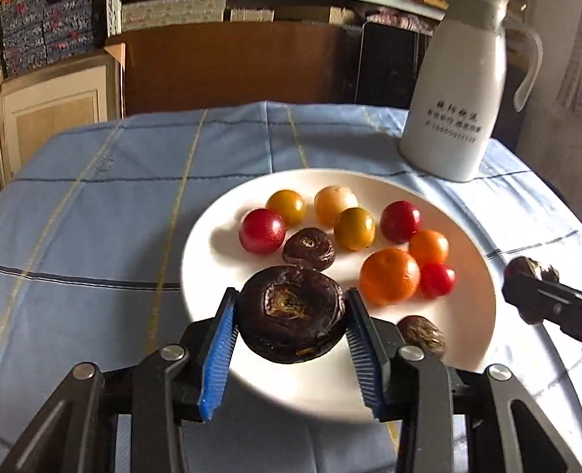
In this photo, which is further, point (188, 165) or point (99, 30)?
point (99, 30)

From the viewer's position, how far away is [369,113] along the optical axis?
1.880 feet

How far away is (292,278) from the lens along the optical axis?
0.116 meters

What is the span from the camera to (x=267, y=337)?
0.102 meters

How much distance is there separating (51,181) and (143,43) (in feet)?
2.649

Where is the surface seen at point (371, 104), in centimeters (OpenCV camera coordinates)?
(30.8, -50.2, 105.0)

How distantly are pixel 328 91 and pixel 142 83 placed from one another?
2.325 ft

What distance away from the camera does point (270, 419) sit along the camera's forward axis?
0.547ft

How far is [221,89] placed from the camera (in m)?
0.988

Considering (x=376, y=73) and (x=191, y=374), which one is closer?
(x=191, y=374)

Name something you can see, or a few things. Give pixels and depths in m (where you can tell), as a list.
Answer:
- white plate [467, 331]: 0.199 m
- tall white thermos jug [458, 89]: 0.329 m
- dark brown water chestnut [292, 314]

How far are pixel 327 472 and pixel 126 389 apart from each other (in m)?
0.142

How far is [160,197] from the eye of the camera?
0.321 meters

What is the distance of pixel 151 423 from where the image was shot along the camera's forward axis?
0.050m

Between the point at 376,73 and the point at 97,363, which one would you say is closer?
the point at 97,363

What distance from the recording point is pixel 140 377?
0.210 ft

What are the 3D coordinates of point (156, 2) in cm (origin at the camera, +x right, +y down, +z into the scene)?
(-48.6, -83.0, 76.4)

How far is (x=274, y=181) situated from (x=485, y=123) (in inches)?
12.43
